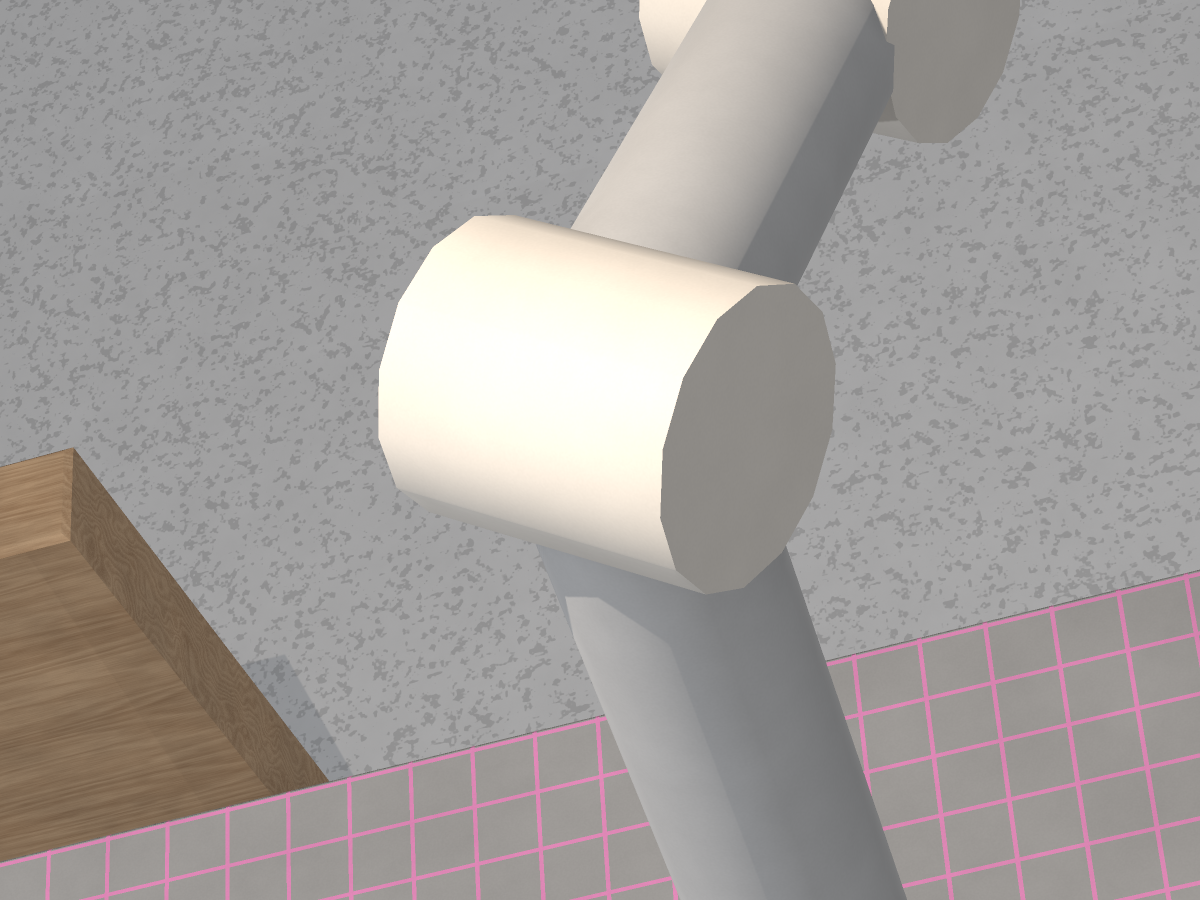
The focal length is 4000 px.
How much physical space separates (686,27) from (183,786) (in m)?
1.273

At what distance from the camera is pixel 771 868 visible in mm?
1157

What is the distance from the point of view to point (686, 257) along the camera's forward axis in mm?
1059

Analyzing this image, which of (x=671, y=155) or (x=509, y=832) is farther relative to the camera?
(x=509, y=832)

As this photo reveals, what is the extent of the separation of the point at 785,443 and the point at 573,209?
6.540 feet

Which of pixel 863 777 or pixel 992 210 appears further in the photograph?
pixel 992 210

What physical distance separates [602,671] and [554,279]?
0.127 meters

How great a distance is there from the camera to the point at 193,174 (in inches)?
126.11

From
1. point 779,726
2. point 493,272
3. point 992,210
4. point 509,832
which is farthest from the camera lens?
point 992,210

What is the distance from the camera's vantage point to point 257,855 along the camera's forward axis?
1.583m

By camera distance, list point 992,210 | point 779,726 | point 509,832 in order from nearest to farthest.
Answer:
point 779,726, point 509,832, point 992,210

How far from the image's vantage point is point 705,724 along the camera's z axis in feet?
3.644

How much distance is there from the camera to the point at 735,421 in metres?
1.033

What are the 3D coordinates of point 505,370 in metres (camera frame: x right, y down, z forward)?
(-0.024, -0.021, 1.034)

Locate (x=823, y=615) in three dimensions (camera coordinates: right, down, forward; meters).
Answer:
(0.153, 0.113, 2.744)

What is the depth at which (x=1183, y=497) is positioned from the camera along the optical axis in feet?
8.855

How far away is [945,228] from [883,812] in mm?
1448

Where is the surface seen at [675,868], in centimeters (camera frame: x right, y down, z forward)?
(2.2, 12.3, 117.5)

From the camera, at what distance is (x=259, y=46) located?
3263mm

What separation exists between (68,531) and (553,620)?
638 millimetres

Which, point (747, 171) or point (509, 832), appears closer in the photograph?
point (747, 171)

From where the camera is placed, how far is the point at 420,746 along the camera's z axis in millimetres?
2797

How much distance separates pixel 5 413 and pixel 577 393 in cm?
214.9
